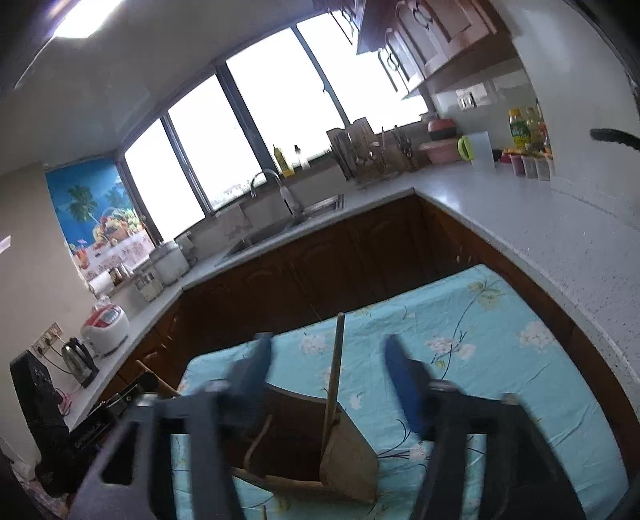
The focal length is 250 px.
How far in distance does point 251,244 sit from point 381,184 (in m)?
0.912

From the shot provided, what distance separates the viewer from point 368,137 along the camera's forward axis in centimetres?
128.3

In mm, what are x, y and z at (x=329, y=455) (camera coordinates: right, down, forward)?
(3, 128, 140)

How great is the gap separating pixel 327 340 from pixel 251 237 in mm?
1392

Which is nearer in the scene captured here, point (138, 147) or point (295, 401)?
point (295, 401)

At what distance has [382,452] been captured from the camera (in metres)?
0.235

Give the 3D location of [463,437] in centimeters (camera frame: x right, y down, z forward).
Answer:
(4.1, 4.8, 5.2)

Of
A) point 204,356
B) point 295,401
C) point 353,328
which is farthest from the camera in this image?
point 204,356

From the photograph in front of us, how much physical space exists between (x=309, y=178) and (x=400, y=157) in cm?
62.0

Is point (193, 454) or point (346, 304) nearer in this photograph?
point (193, 454)

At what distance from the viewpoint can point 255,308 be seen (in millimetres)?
1387

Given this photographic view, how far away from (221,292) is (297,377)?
1095 millimetres

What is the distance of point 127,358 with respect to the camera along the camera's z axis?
32.99 inches

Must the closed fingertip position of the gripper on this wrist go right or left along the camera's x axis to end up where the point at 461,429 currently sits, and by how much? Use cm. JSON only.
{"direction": "right", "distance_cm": 4.0}

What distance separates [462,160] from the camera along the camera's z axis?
1119 mm

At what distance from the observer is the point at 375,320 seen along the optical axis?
0.452m

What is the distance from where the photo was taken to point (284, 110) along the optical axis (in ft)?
4.933

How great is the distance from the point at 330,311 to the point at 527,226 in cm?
109.9

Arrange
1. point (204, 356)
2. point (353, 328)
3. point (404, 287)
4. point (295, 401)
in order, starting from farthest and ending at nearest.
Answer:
point (404, 287)
point (204, 356)
point (353, 328)
point (295, 401)

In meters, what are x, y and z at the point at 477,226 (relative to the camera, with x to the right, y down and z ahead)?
(0.355, -0.112, 0.492)

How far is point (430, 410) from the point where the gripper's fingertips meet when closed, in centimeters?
7.0

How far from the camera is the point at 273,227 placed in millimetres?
1625

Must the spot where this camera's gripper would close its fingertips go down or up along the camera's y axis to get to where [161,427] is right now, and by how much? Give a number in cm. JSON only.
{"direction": "down", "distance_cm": 1.7}

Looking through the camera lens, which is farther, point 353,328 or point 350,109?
point 350,109

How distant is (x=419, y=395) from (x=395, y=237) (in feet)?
3.690

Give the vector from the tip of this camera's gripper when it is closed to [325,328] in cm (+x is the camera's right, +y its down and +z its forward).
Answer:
(-0.2, 7.5, 37.2)

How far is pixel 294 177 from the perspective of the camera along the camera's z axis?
1.580 meters
